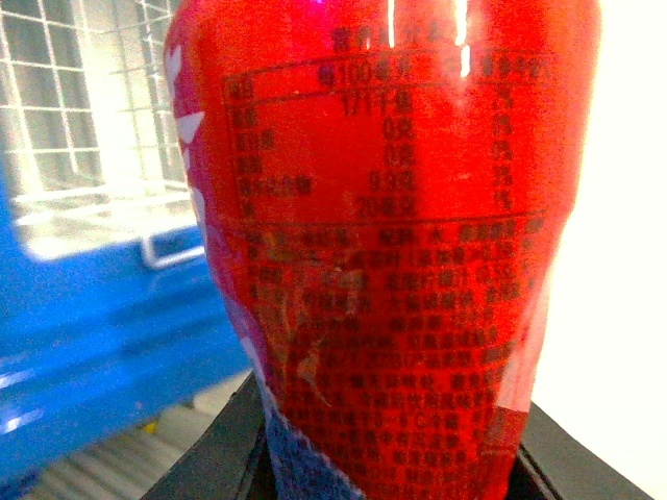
The range from the camera to the spot at x=188, y=355 is 0.21 meters.
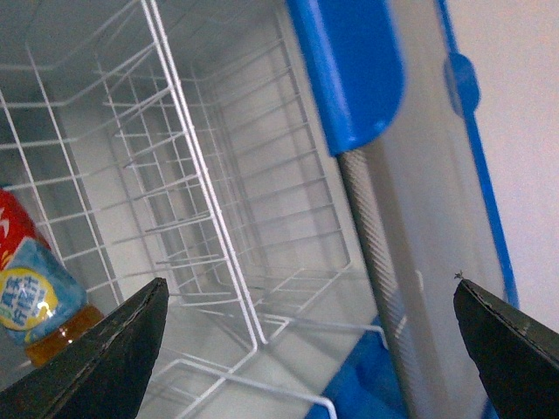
The range from the camera to the spot at x=126, y=391 is 0.08 meters.
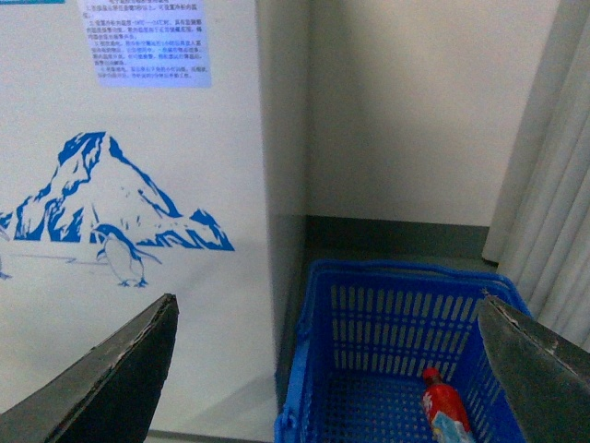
The range from the camera to the spot at x=406, y=424 is 0.62 meters.
